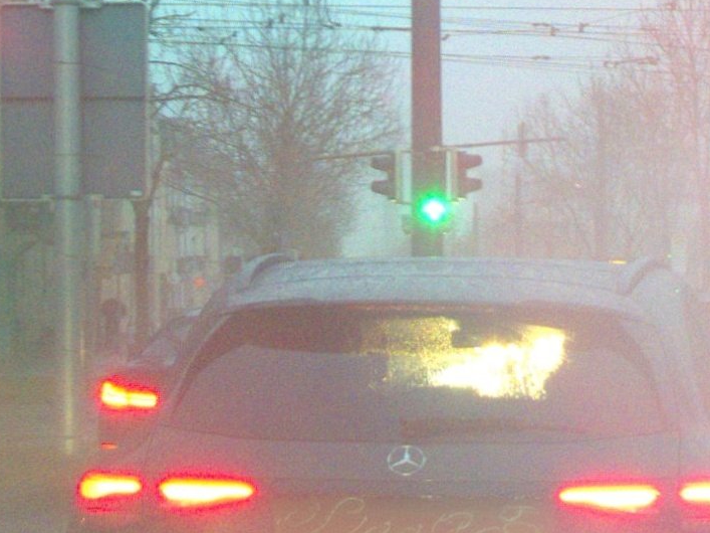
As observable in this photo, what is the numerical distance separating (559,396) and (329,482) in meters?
0.55

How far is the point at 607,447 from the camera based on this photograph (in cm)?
769

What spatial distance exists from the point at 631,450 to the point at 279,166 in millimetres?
1012

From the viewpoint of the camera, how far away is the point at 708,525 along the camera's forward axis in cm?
767

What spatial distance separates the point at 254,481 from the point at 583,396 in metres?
0.77

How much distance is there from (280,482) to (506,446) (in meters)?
0.52

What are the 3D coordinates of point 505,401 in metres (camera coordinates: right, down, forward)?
(0.34, 0.30, 7.69)

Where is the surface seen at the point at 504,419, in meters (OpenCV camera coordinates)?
(0.33, 0.34, 7.70)

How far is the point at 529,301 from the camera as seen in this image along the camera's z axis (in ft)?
25.4

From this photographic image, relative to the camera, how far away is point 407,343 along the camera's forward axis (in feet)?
25.3

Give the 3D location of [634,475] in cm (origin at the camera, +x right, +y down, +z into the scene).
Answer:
(62, 46, 764)

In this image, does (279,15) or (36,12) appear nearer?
(279,15)

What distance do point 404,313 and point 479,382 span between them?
0.23 m

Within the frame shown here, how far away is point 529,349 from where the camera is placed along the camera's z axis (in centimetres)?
774

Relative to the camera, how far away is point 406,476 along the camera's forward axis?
771 cm

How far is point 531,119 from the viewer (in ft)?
25.3

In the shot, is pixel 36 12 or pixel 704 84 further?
pixel 36 12

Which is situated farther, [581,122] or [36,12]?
[36,12]

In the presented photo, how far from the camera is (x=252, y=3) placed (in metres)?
7.74

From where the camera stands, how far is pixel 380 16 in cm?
774

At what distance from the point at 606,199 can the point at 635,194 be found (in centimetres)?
7
